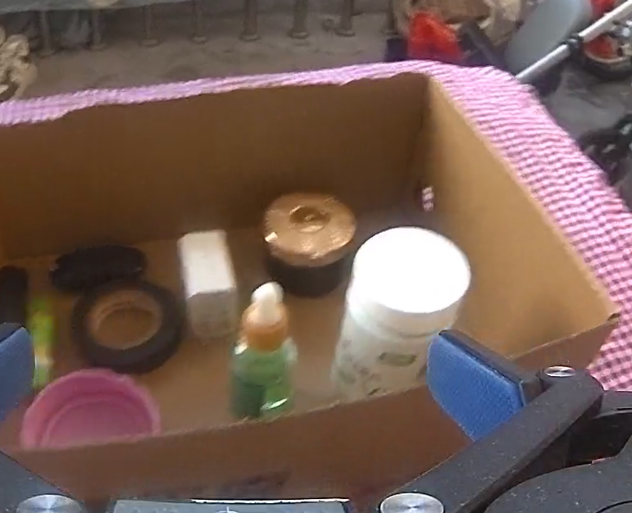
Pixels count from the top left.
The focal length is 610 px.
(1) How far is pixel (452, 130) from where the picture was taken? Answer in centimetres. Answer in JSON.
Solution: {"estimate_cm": 36.1}
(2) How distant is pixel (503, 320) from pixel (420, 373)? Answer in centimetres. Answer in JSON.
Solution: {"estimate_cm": 8.2}
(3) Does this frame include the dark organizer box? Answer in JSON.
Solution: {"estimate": false}
